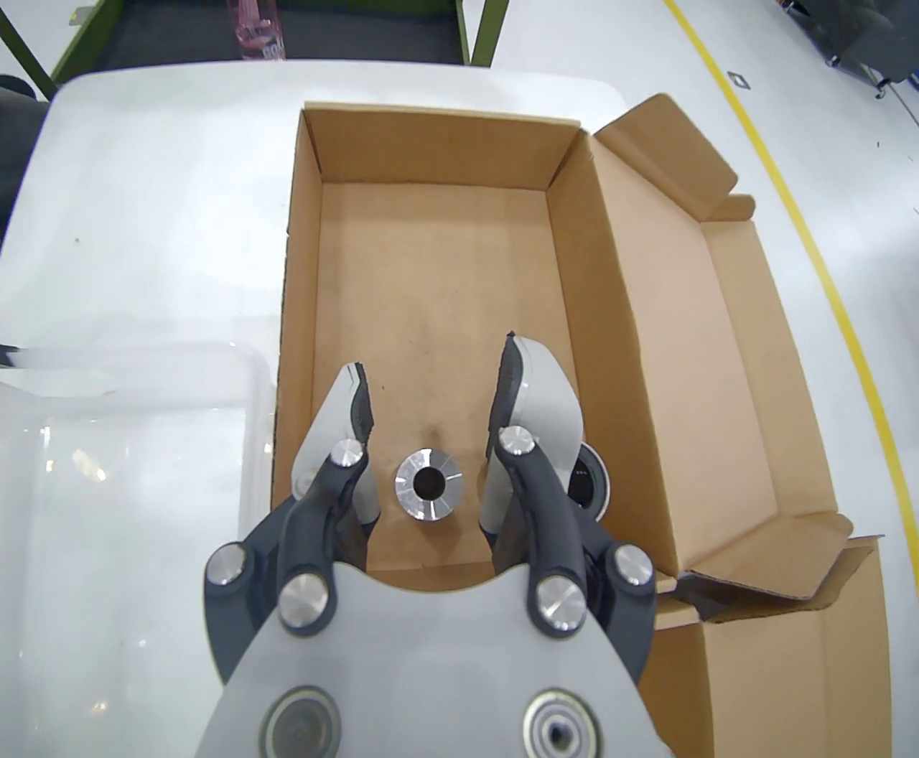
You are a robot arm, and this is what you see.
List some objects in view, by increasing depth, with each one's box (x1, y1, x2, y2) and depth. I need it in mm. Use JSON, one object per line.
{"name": "silver metal cylinder", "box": [395, 448, 463, 522], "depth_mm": 194}
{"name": "open cardboard box", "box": [273, 95, 852, 598], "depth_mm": 286}
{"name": "pink plastic bottle", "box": [227, 0, 286, 60], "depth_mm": 524}

